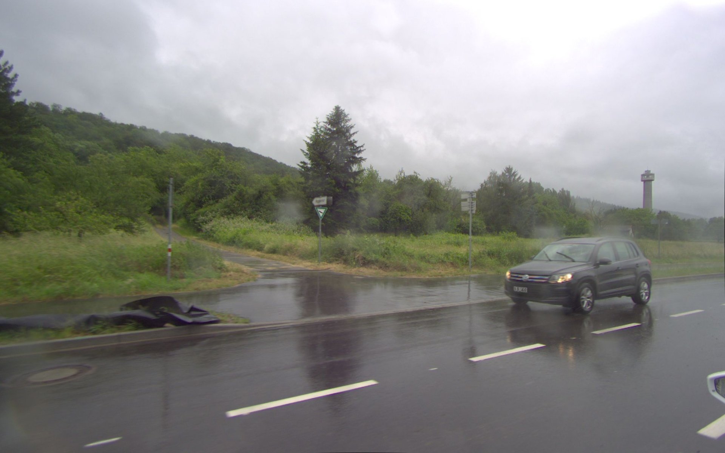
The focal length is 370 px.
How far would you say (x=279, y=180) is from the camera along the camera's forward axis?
182 ft

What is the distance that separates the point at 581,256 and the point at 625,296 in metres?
2.38

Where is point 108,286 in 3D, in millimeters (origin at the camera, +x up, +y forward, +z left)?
(-1315, 8896, 6132)

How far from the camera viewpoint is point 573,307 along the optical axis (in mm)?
8383

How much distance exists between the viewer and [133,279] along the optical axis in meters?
9.25

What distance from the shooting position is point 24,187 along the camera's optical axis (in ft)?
82.5

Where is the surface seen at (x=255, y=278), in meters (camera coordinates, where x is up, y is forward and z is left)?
(-1.48, 11.79, 3.48)

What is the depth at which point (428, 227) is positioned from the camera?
6437 cm

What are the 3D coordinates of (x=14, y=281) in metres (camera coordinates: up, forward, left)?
(-1.14, 8.39, 7.92)

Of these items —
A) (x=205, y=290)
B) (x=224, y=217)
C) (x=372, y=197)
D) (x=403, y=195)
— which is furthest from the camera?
(x=372, y=197)

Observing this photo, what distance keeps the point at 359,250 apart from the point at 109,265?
9.17m

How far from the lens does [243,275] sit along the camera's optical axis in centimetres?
1225

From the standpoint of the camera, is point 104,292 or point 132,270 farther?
point 132,270

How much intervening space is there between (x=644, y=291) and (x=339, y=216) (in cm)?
4169

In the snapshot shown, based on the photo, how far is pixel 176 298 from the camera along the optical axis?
10871 mm

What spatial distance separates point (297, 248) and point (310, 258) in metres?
1.81

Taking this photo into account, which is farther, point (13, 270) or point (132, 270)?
point (132, 270)

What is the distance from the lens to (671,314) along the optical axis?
792cm

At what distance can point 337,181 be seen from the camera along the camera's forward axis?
50179 millimetres

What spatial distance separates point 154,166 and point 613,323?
7723cm

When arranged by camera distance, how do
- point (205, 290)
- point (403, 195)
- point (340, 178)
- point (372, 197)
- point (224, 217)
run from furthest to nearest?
point (372, 197), point (403, 195), point (340, 178), point (224, 217), point (205, 290)

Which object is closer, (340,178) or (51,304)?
(51,304)

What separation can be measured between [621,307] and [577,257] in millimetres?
1713
